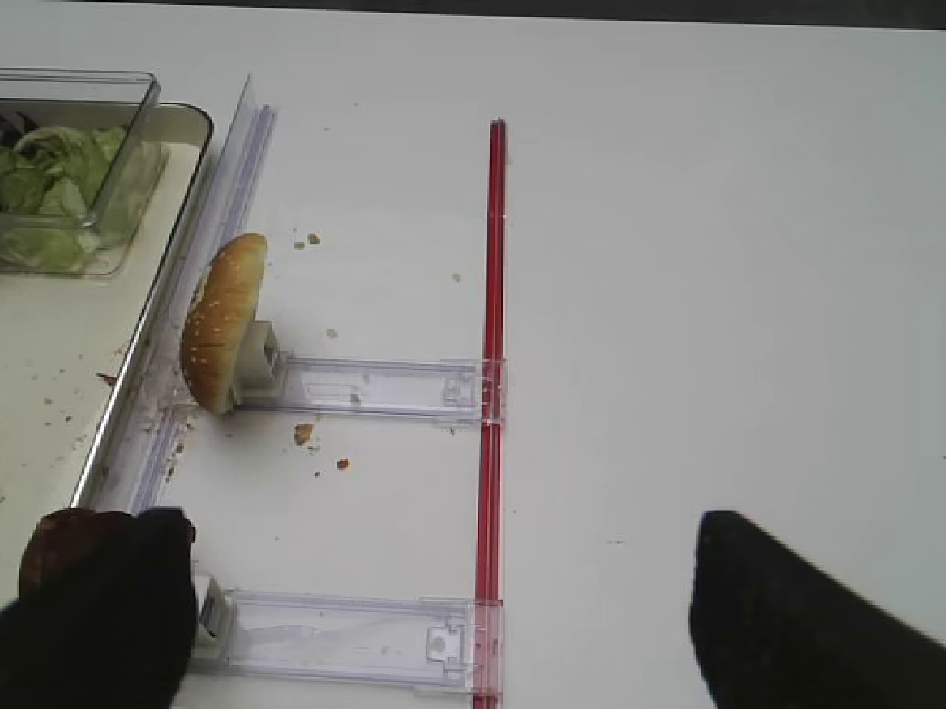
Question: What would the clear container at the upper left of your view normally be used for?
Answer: Holding or storing food.

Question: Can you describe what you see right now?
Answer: I see a white surface with a sesame seed bun leaning by a clear plastic divider, scattered crumbs, a red strip, a dark red rounded item partly hidden by my gripper, and a clear container of leafy greens on a tray at the left.

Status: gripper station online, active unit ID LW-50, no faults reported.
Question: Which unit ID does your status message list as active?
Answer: LW-50

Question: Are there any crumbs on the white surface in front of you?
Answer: Yes, there are crumbs scattered on it.

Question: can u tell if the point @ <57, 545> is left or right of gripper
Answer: Left.

